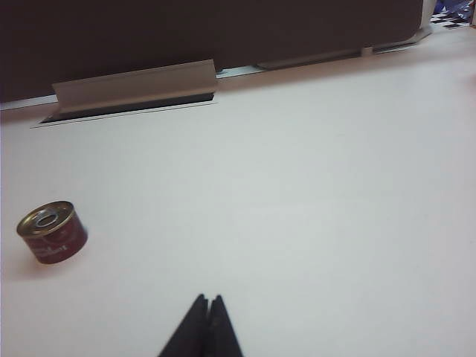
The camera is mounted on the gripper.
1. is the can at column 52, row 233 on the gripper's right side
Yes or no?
No.
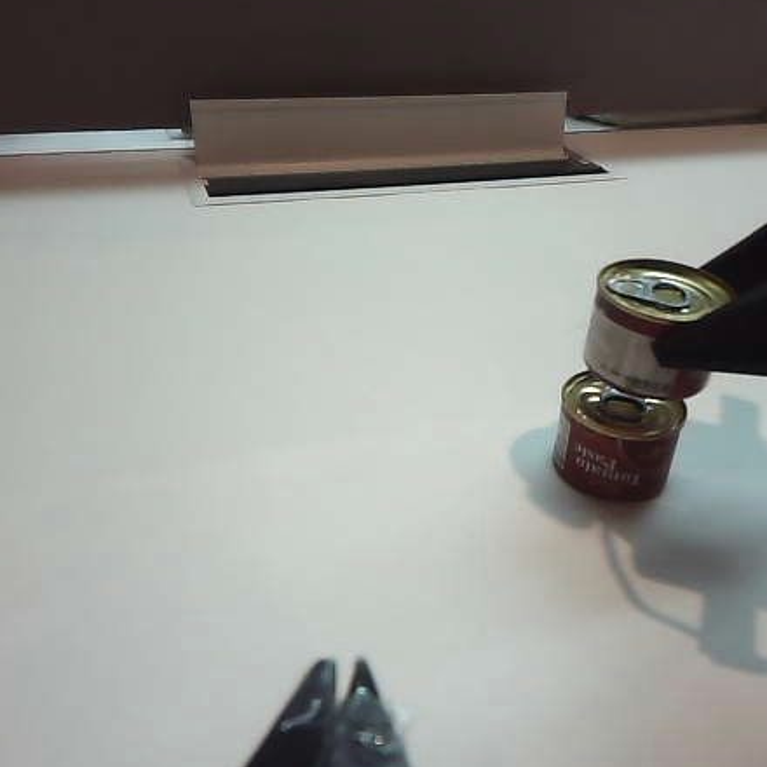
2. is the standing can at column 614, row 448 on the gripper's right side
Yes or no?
Yes.
